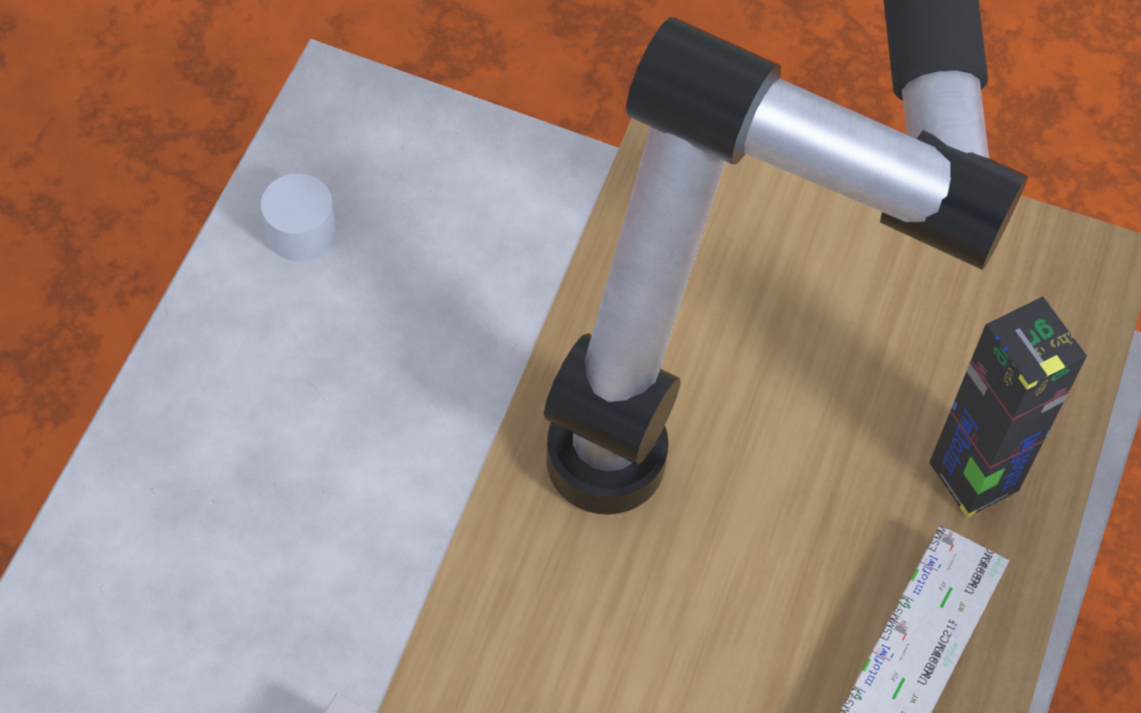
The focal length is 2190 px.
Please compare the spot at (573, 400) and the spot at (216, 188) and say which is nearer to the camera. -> spot at (573, 400)
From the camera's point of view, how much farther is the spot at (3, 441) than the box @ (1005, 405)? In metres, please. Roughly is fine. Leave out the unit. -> 1.1
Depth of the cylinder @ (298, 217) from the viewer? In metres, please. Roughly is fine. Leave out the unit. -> 1.5
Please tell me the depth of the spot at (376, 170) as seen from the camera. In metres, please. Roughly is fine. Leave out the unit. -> 1.5
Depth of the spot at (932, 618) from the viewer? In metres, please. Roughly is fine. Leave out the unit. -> 1.3
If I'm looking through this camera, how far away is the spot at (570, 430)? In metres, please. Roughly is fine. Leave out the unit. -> 1.3
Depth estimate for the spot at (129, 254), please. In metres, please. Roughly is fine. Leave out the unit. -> 2.5
